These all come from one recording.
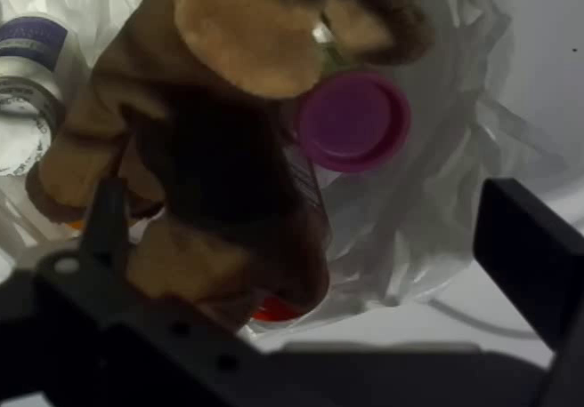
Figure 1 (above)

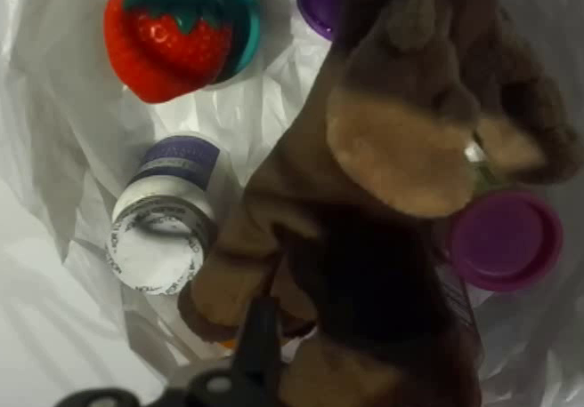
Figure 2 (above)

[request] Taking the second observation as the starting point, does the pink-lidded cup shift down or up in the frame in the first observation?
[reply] up
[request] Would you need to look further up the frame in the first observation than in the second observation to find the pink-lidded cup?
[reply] yes
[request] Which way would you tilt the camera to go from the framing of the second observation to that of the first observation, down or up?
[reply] down
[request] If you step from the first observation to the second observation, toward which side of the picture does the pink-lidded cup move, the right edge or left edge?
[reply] right edge
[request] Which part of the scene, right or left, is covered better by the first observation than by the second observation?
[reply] right
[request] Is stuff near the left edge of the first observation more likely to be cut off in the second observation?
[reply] no
